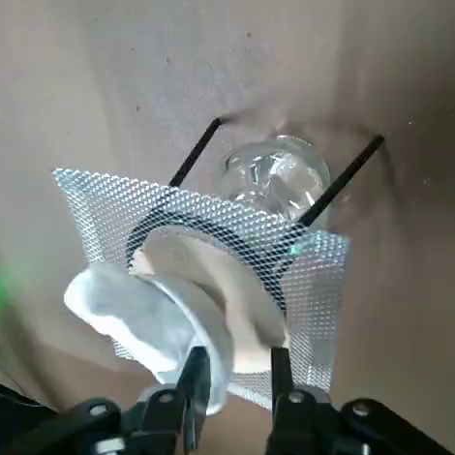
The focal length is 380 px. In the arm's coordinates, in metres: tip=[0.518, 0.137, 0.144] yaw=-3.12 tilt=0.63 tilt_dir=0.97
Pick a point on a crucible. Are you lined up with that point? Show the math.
Crucible: at (136, 310)
Spot straight below the gripper: (250, 347)
Error right in the image ≈ -0.041 m
Error up in the image ≈ 0.025 m
Image right, in the arm's axes = (cos(yaw), sin(yaw)) = (cos(-3.12), sin(-3.12)) = (-1.000, -0.022)
Image up, in the arm's axes = (-sin(yaw), cos(yaw)) = (0.022, -1.000)
Move = error right · image right + error up · image up = -0.041 · (-1.000, -0.022) + 0.025 · (0.022, -1.000) = (0.042, -0.024) m
Target = tip + move = (0.518, 0.137) + (0.042, -0.024) = (0.560, 0.113) m
Distance to move = √(0.042² + (-0.024)²) = 0.048 m
Lined up (within 0.02 m)? 0.048 ≥ 0.02, so no
